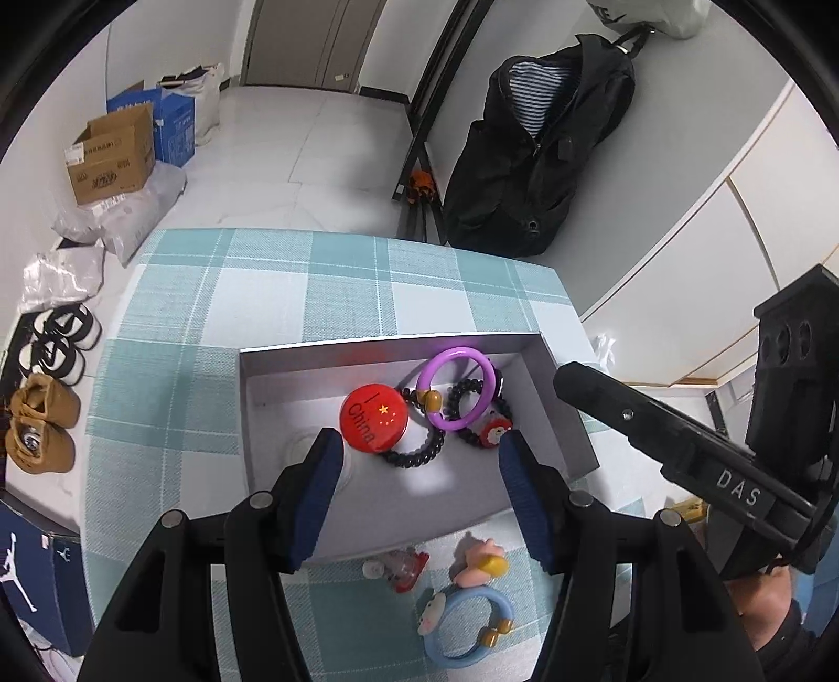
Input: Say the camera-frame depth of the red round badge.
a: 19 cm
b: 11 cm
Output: a
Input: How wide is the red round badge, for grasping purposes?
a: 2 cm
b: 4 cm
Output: b
